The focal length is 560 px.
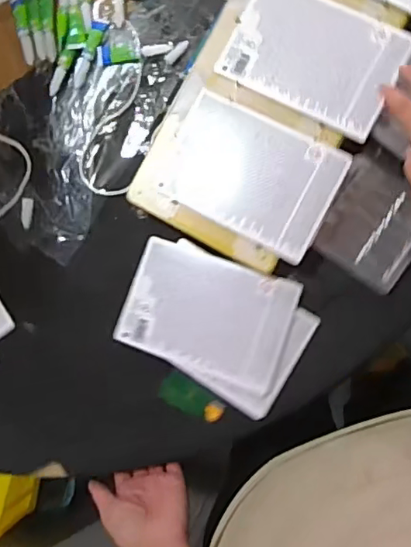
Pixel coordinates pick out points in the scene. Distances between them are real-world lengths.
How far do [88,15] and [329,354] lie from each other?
0.447m

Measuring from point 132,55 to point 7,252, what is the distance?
25.7 cm

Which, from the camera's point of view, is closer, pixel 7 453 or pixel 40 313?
pixel 40 313

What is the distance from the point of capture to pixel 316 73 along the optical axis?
53.8cm

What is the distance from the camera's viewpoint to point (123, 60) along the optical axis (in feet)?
1.992

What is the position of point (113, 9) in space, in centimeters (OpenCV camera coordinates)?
(-10.1, -29.1, 60.3)

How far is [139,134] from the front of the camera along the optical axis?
1.995 ft

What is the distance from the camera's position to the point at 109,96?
0.609 metres

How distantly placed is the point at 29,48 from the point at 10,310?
0.291 metres

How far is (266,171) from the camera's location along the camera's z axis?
539 millimetres

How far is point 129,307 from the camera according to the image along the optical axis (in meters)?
0.598

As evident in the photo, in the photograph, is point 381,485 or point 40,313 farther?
point 40,313

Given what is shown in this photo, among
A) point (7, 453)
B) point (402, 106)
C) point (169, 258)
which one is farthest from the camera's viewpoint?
point (7, 453)

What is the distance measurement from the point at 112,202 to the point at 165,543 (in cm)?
33.9

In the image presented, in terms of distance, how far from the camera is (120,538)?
1.786ft

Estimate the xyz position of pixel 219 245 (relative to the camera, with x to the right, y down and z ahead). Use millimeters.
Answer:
(14, -28, 554)

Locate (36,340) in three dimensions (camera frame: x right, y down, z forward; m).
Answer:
(-0.181, 0.071, 0.616)

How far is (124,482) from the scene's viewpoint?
61.9 centimetres

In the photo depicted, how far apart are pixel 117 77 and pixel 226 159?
167 millimetres

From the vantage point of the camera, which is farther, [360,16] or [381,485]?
[360,16]

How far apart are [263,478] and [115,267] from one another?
25.9 centimetres

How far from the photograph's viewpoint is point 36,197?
0.620m

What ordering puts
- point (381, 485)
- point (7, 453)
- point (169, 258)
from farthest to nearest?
point (7, 453) → point (169, 258) → point (381, 485)
